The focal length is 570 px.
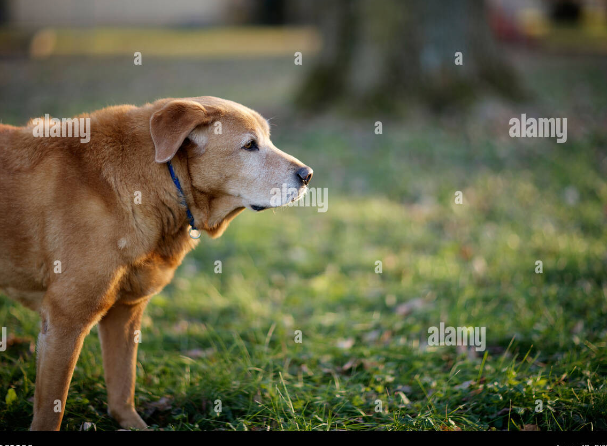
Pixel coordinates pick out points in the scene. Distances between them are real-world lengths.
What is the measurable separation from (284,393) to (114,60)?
65.0ft

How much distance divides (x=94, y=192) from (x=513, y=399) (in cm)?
290

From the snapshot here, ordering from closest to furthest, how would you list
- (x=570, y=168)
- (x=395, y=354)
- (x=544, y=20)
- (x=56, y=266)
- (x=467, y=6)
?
(x=56, y=266), (x=395, y=354), (x=570, y=168), (x=467, y=6), (x=544, y=20)

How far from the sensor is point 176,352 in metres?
4.59

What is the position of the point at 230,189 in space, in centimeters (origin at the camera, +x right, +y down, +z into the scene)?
(-45, -21, 353)

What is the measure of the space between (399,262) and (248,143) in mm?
3155

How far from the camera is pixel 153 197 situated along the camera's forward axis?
3354 mm

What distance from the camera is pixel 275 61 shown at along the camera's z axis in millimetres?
22414

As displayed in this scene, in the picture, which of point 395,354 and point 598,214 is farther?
point 598,214

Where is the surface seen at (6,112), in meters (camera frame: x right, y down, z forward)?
(-6.24, -2.33, 11.82)

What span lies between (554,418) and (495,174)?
5868mm

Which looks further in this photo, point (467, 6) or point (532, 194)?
point (467, 6)

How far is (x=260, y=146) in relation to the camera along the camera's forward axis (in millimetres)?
3605

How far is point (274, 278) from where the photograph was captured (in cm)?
607

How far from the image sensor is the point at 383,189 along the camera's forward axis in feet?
27.9

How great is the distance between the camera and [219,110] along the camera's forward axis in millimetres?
3498

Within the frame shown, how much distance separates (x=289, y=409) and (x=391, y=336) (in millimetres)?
1496

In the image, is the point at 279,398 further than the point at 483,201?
No

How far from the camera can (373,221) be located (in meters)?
7.34

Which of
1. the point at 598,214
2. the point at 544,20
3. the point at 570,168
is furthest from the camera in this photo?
the point at 544,20

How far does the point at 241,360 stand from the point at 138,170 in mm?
1722

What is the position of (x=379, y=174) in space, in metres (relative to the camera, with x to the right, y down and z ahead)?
(1.22, -0.77, 9.02)

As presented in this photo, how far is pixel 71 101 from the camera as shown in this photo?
1345 cm
